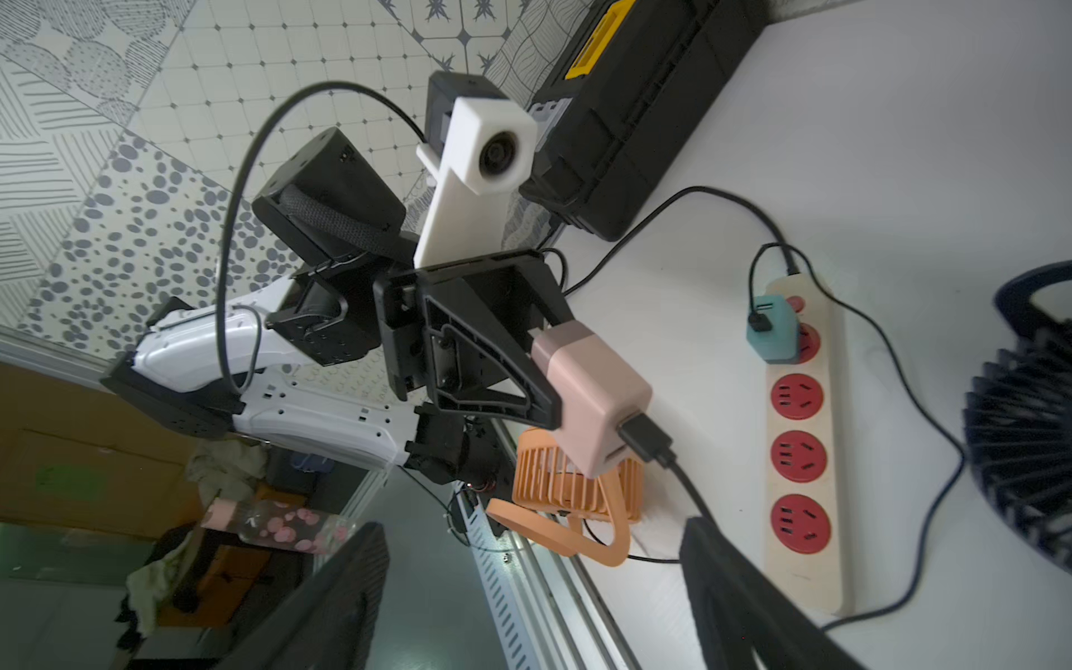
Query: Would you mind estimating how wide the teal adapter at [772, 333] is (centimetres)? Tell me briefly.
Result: The real-world width of the teal adapter at [772, 333] is close to 4 centimetres.
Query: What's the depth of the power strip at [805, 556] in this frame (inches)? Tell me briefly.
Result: The distance from the camera to the power strip at [805, 556] is 10 inches.
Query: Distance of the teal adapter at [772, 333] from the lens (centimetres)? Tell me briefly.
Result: The z-distance from the camera to the teal adapter at [772, 333] is 29 centimetres.
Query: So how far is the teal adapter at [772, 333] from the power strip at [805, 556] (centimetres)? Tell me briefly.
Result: The teal adapter at [772, 333] and the power strip at [805, 556] are 15 centimetres apart.
